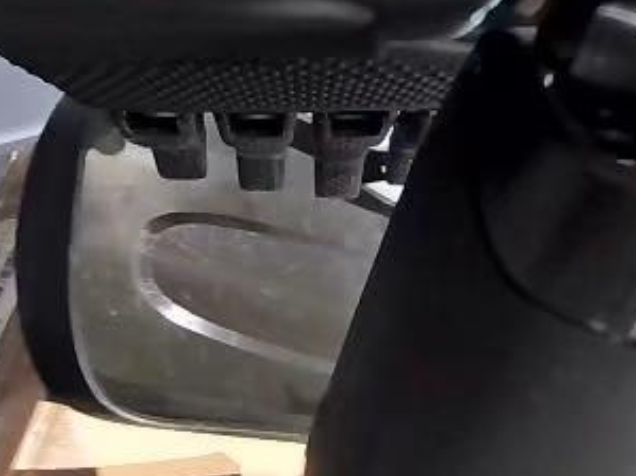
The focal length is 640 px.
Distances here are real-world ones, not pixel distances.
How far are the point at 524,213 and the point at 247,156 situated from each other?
82 millimetres

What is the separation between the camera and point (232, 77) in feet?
0.249

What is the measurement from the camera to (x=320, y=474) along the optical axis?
0.270 feet

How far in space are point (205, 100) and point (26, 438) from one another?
201 mm

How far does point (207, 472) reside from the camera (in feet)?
0.896

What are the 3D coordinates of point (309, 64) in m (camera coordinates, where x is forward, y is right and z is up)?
(0.072, -0.001, 0.019)

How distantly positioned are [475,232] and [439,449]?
24mm

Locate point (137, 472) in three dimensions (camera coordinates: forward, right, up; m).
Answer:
(0.254, -0.071, -0.092)

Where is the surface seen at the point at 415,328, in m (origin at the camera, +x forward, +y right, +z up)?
(0.067, 0.010, -0.009)

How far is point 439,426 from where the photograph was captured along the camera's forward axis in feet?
0.220

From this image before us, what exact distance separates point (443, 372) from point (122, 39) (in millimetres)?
46

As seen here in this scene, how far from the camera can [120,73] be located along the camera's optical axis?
0.246ft

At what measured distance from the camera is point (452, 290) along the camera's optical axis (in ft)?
0.206

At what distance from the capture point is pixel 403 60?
2.76 inches

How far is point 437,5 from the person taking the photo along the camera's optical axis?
0.183 feet

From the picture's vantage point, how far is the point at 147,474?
259mm

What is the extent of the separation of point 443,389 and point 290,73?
39 millimetres

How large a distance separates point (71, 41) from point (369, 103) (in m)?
0.037
